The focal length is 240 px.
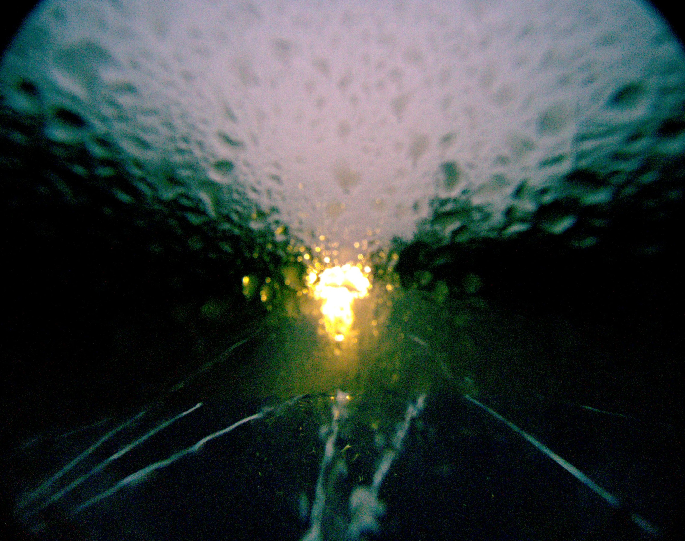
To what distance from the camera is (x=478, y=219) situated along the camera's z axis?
31464 mm

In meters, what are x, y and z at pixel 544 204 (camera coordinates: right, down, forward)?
(10.43, -3.58, 12.51)

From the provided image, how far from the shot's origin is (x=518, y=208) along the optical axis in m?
13.5

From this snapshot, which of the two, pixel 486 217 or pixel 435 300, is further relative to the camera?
pixel 486 217

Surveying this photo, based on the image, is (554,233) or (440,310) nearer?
(440,310)

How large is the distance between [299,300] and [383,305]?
5.81 metres

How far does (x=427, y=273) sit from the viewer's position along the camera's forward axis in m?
27.8

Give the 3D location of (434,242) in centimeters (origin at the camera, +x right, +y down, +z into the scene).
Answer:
(1124, -384, 2979)

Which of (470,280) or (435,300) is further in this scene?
(470,280)

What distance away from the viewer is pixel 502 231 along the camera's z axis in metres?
17.1

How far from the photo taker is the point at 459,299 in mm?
12466

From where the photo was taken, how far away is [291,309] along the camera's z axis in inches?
418

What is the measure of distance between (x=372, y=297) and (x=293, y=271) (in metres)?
30.4

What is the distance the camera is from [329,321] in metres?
7.91

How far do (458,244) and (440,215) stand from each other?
22.6 feet

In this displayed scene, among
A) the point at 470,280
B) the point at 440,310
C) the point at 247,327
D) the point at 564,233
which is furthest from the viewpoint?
the point at 470,280

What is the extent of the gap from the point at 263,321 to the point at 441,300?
8871 millimetres

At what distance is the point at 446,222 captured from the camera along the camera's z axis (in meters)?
31.3

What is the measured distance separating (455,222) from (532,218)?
60.7ft

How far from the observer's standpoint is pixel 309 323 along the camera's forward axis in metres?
7.77

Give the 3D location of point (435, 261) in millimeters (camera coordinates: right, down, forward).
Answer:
(11052, -1395, 29116)

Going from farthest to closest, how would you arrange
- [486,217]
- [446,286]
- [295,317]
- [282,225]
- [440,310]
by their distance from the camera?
[282,225] → [486,217] → [446,286] → [440,310] → [295,317]

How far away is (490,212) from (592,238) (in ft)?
72.8
